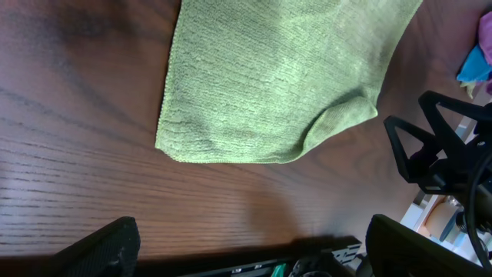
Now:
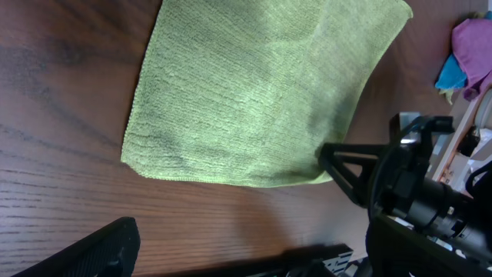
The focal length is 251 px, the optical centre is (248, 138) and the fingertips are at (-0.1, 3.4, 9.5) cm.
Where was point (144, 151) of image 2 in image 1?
[177, 137]
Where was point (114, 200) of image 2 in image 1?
[131, 179]
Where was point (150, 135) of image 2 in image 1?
[182, 121]
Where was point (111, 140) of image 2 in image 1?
[130, 119]
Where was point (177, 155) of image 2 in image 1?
[207, 139]
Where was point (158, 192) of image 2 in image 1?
[175, 174]
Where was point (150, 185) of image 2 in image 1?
[167, 167]
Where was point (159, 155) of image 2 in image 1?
[191, 140]
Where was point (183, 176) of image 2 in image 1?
[213, 158]
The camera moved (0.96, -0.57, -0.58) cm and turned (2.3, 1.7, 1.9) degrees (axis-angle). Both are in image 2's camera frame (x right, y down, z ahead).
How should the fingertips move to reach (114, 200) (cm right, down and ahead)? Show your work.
Match in image 1: (131, 179)
Lens distortion: small
With the camera's turn undone = (131, 179) rotated by (-2.3, -1.7, -1.9) degrees = (122, 194)
Parallax in x = 122 - 114 = 8 px, too small to triangulate
Depth ~ 20.0 cm
Right of the camera = (x - centre x) * depth / focal length = (114 - 248) * 20.0 / 251 = -10.7 cm
Down from the camera = (y - centre y) * depth / focal length = (200 - 138) * 20.0 / 251 = 4.9 cm
Offset = (right, down, depth) - fingertips = (-10.7, 4.9, 20.0) - (-0.1, 3.4, 9.5) = (-10.6, 1.5, 10.5) cm
Between the fingers? no
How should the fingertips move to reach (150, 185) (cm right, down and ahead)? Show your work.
Match in image 1: (167, 167)
Lens distortion: small
With the camera's turn undone = (167, 167) rotated by (-2.3, -1.7, -1.9) degrees = (159, 180)
Parallax in x = 159 - 150 = 9 px, too small to triangulate
Depth ~ 21.6 cm
Right of the camera = (x - centre x) * depth / focal length = (150 - 248) * 21.6 / 251 = -8.4 cm
Down from the camera = (y - centre y) * depth / focal length = (185 - 138) * 21.6 / 251 = 4.0 cm
Offset = (right, down, depth) - fingertips = (-8.4, 4.0, 21.6) - (-0.1, 3.4, 9.5) = (-8.3, 0.6, 12.1) cm
Between the fingers? no
